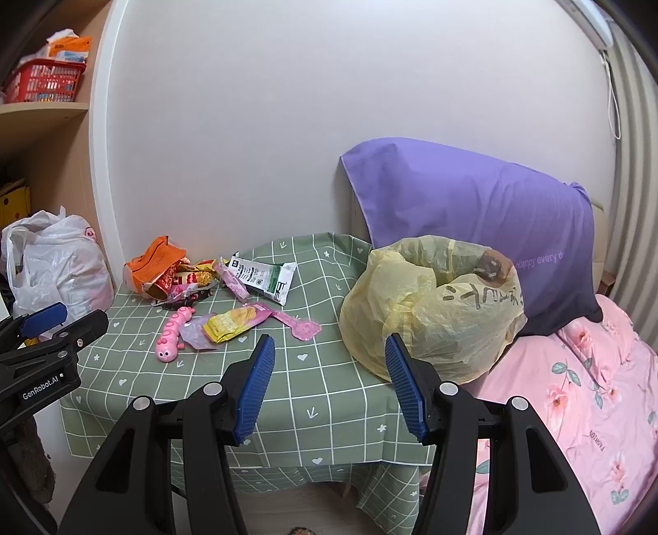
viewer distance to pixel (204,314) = 0.43 meters
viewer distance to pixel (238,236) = 0.57 meters
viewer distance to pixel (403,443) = 0.29 meters
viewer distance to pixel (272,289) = 0.47 meters
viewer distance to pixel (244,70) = 0.39 meters
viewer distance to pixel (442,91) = 0.47 meters
